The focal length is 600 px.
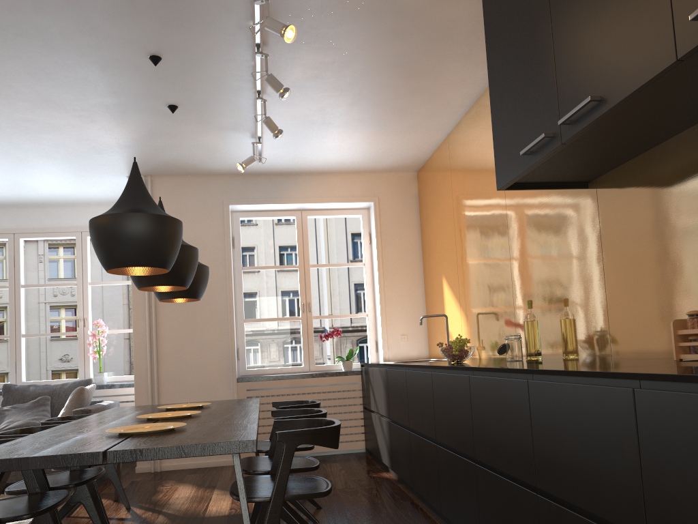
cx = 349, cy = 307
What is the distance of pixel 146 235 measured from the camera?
2623 mm

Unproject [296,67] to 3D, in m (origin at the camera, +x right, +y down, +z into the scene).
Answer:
(-0.33, -1.51, 3.80)

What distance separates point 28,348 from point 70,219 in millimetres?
57226

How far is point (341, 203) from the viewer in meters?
6.06

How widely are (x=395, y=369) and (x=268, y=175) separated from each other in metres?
2.57

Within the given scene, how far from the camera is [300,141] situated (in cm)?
510

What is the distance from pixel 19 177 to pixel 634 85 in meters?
5.48

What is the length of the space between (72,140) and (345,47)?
8.16 ft

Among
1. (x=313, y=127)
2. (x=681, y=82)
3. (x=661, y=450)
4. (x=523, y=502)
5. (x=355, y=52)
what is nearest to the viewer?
(x=661, y=450)

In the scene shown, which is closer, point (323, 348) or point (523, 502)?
point (523, 502)

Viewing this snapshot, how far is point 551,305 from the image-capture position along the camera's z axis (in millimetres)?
3440

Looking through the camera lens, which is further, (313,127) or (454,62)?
(313,127)

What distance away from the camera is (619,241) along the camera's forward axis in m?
2.77

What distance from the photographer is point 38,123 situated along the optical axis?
4.41m

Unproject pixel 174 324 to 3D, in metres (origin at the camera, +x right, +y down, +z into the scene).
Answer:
(-1.65, 0.16, 5.72)

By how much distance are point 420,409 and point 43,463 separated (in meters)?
2.17

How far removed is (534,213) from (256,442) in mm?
2245

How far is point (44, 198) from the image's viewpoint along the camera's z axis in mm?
6352

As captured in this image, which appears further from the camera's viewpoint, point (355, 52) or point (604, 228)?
point (355, 52)

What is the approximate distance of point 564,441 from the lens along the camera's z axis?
6.31 feet

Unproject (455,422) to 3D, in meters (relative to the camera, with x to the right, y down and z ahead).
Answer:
(0.53, 0.58, 3.02)

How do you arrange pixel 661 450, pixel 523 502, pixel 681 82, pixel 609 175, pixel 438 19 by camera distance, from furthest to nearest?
1. pixel 438 19
2. pixel 609 175
3. pixel 523 502
4. pixel 681 82
5. pixel 661 450

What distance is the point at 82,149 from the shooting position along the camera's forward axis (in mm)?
4996
